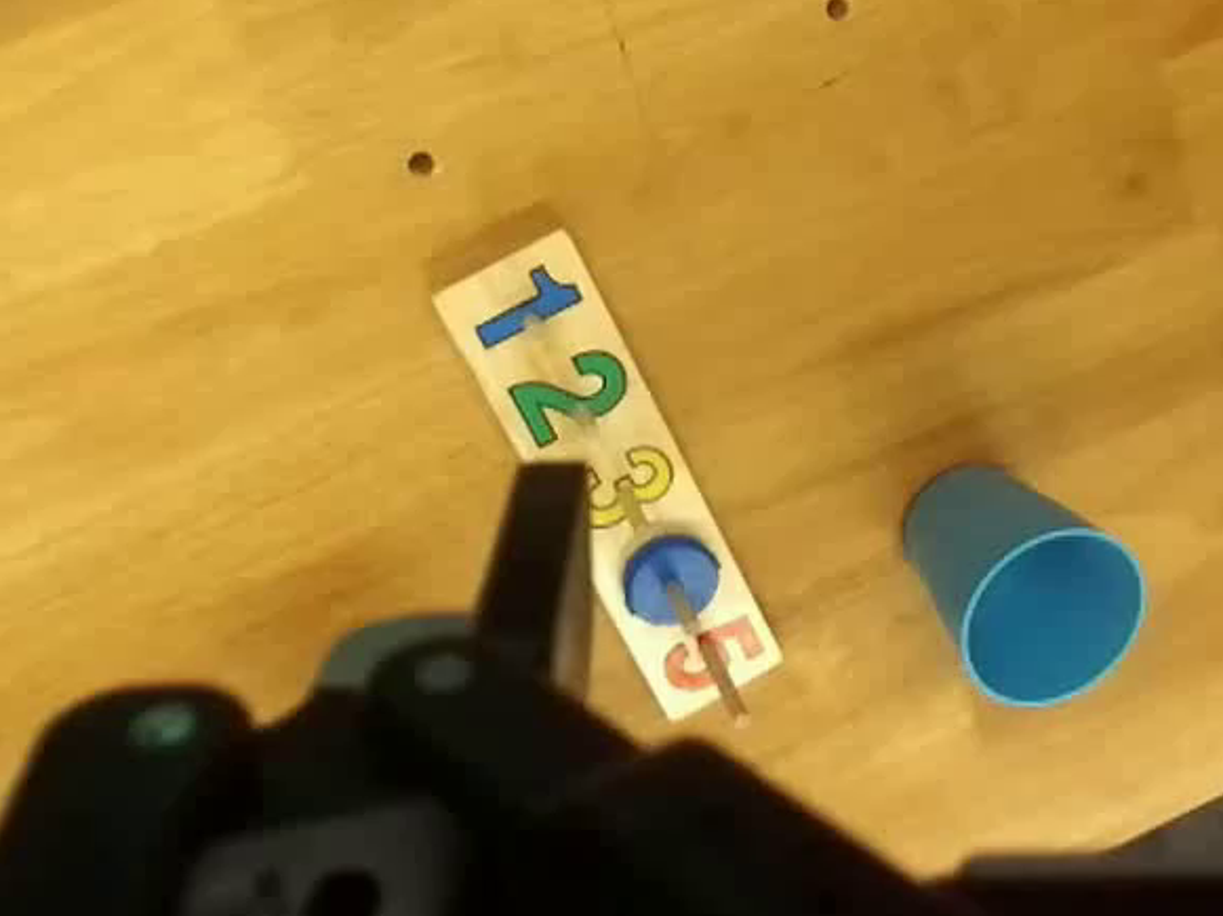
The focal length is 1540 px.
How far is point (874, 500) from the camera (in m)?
0.631
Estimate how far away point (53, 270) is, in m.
0.509
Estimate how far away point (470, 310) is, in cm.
55.2
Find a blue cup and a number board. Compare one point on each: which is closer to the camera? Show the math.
Blue cup: pixel (1047, 628), depth ≈ 62.1 cm
Number board: pixel (525, 312), depth ≈ 55.7 cm
Compare the depths: 55.7 < 62.1
Closer to the camera: number board
